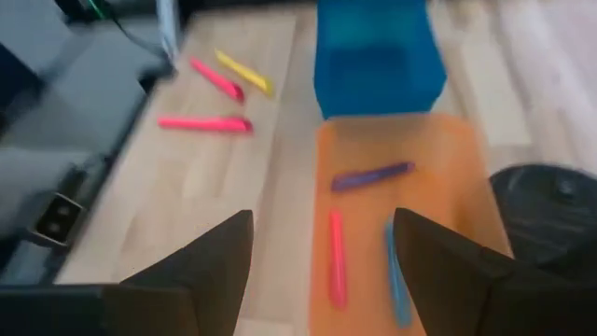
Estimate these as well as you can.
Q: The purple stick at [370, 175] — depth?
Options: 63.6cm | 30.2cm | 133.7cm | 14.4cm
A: 30.2cm
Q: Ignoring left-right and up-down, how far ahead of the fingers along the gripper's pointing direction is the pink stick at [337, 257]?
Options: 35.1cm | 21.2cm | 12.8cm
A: 12.8cm
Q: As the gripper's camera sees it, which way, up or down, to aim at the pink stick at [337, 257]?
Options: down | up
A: down
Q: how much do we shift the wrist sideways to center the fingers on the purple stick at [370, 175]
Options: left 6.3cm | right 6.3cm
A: right 6.3cm
